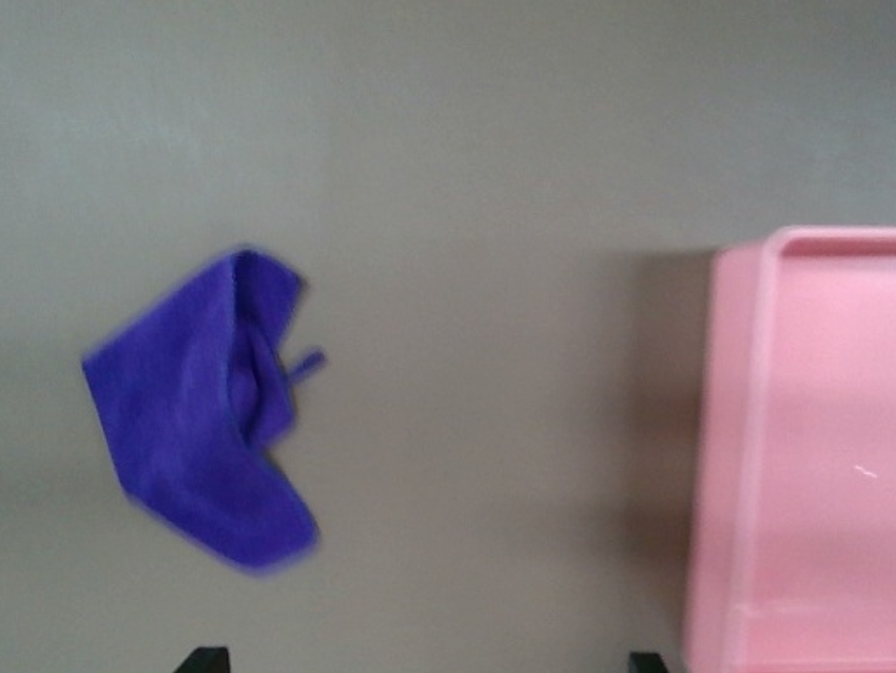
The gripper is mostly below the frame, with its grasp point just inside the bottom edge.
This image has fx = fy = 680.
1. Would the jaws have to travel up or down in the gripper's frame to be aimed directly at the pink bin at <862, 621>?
Down.
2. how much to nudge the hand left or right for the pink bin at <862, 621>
28.8 centimeters to the right.
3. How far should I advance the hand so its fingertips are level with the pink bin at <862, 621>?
30.3 centimeters.
